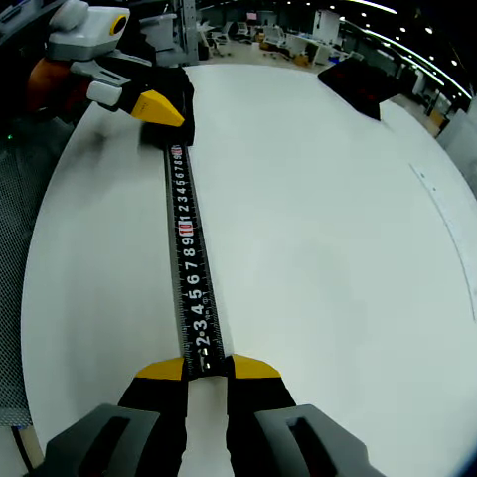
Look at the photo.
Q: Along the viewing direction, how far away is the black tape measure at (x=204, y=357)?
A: 10.4 cm.
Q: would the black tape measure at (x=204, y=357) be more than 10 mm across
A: Yes.
